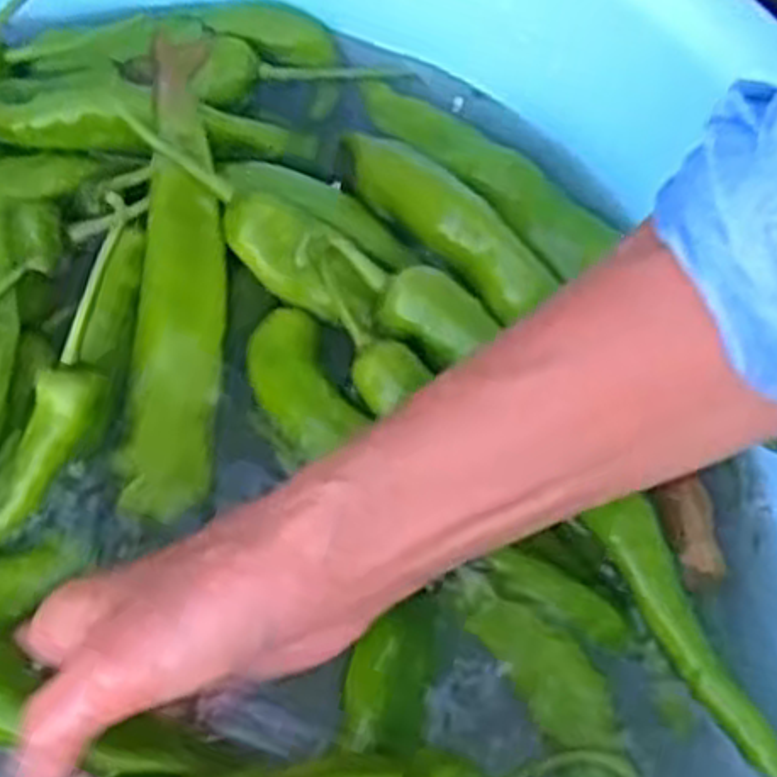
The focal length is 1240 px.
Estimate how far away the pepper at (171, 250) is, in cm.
44.4
